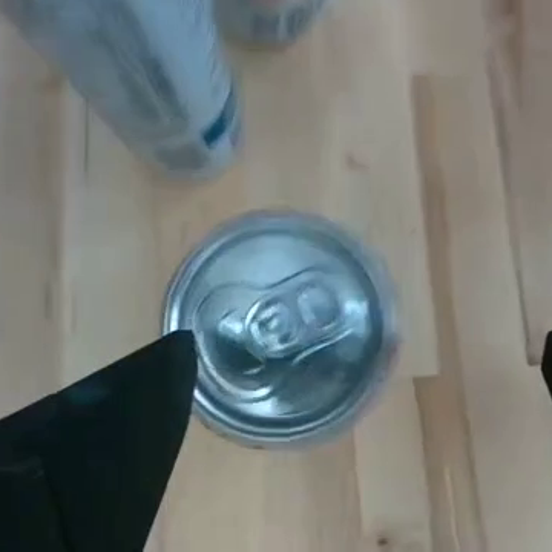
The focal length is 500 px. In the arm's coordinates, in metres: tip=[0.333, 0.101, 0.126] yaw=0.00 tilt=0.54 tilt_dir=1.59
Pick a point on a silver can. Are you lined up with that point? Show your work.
Silver can: pixel (279, 296)
Going straight down, the gripper lands at: (379, 355)
Gap right in the image ≈ -0.024 m
Gap up in the image ≈ 0.014 m
Image right, in the arm's axes = (cos(yaw), sin(yaw)) = (cos(0.00), sin(0.00)) = (1.000, 0.000)
Image up, in the arm's axes = (-sin(yaw), cos(yaw)) = (0.000, 1.000)
Move = gap right · image right + gap up · image up = -0.024 · (1.000, 0.000) + 0.014 · (0.000, 1.000) = (-0.024, 0.014) m
Goal = tip + move = (0.333, 0.101) + (-0.024, 0.014) = (0.309, 0.115) m
Length of the move = √((-0.024)² + 0.014²) = 0.028 m
Lined up (within 0.02 m)? 0.028 ≥ 0.02, so no
